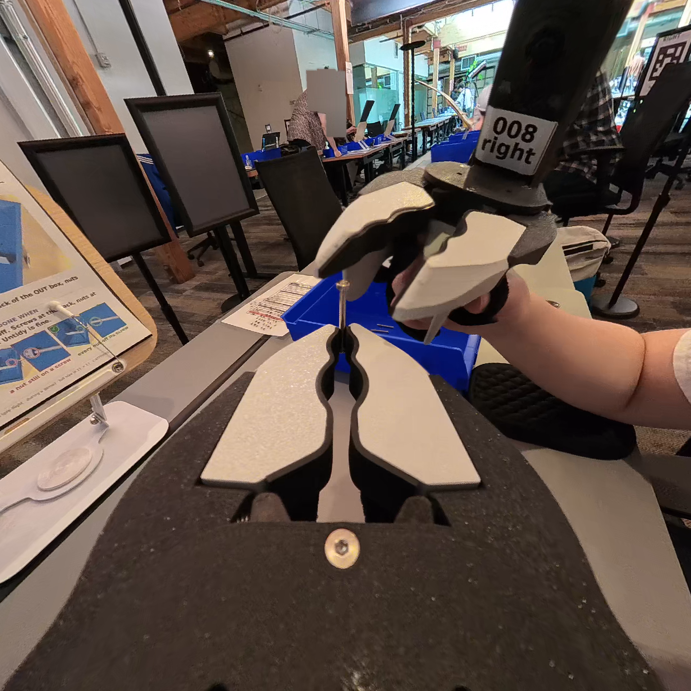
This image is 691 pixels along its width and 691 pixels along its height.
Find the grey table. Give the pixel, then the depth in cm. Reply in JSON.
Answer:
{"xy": [209, 358], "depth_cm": 58.1}

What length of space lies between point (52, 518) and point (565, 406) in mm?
639

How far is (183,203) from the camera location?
79.7 cm

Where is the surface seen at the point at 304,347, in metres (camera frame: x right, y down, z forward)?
(-0.015, 0.001, 0.109)

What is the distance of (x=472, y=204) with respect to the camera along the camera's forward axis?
161mm

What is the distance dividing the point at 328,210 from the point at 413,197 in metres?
1.388

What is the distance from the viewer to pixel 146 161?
285.0 centimetres

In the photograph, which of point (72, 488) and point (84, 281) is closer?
point (84, 281)

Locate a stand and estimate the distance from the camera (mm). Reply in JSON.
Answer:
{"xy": [56, 317], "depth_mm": 321}

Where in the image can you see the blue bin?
(411, 349)

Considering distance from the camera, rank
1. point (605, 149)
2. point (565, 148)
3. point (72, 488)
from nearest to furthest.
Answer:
point (72, 488), point (605, 149), point (565, 148)

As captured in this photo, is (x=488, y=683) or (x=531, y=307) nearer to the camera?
(x=488, y=683)

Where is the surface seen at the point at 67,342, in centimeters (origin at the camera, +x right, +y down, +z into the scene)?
(-31.1, -0.3, 32.4)

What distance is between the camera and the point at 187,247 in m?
3.980

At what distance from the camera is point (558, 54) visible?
0.433 feet

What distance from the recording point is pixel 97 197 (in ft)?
2.722

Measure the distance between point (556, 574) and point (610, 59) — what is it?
672.6cm

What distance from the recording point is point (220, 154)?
0.834 metres

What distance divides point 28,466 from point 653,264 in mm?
3126

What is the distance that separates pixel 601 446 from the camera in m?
0.325

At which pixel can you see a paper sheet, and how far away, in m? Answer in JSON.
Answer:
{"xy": [272, 303], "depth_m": 0.738}
